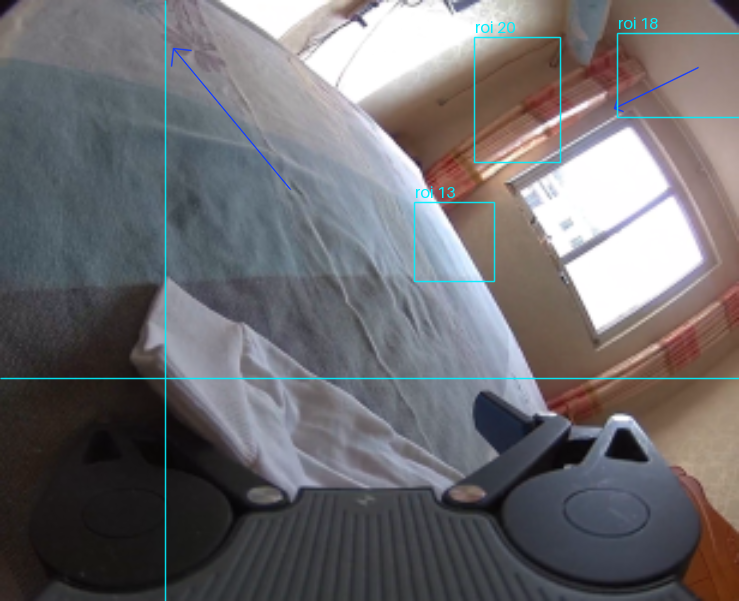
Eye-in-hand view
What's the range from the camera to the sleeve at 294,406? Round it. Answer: 16 cm
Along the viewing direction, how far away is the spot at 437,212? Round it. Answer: 105 cm
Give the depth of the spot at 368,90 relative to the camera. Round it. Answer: 169 cm
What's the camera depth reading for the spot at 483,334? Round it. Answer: 66 cm
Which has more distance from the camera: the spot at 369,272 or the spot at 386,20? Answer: The spot at 386,20
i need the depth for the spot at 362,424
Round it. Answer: 19 cm
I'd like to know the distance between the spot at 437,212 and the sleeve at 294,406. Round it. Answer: 99 cm
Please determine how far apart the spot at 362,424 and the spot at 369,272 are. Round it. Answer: 17 cm
